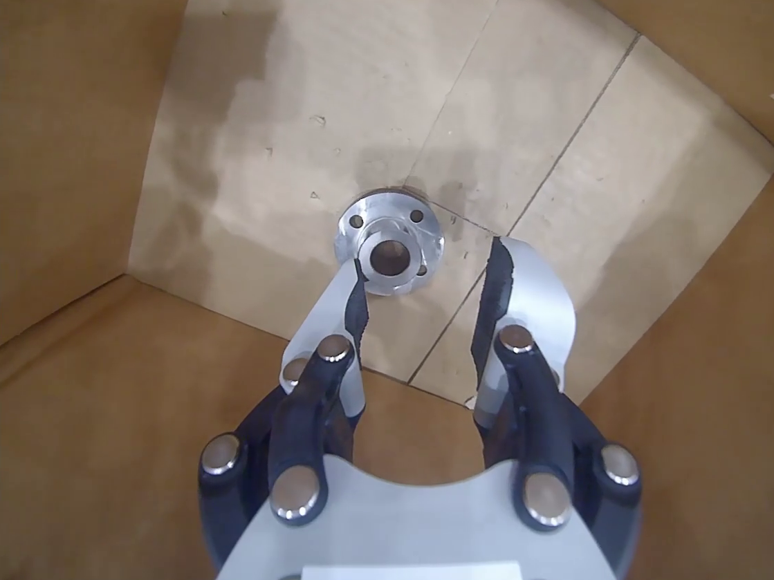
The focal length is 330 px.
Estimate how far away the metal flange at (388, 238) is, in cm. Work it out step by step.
True size ≈ 5.3 cm
Edges: (353, 203), (429, 279)
Size in the image = √((429 − 353)² + (279 − 203)²) = 107 px
Distance = focal length × true size ÷ size in the image = 330 × 5.3 ÷ 107 = 16.3 cm
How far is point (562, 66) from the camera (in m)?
0.146
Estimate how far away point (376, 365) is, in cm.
20.6
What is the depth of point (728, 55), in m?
0.116
